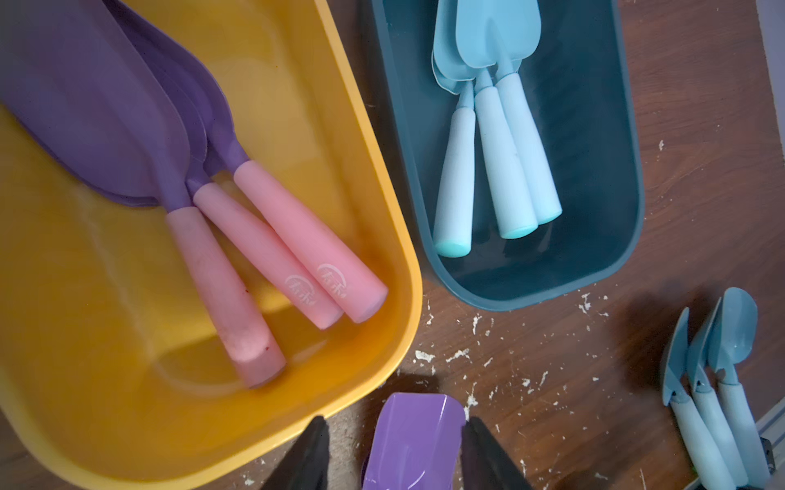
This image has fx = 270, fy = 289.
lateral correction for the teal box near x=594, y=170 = right
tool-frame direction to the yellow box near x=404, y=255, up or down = up
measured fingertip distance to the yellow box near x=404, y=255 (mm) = 66
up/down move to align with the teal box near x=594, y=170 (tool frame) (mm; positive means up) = 48
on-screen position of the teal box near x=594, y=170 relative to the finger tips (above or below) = above
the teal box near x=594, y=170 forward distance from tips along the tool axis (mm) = 155
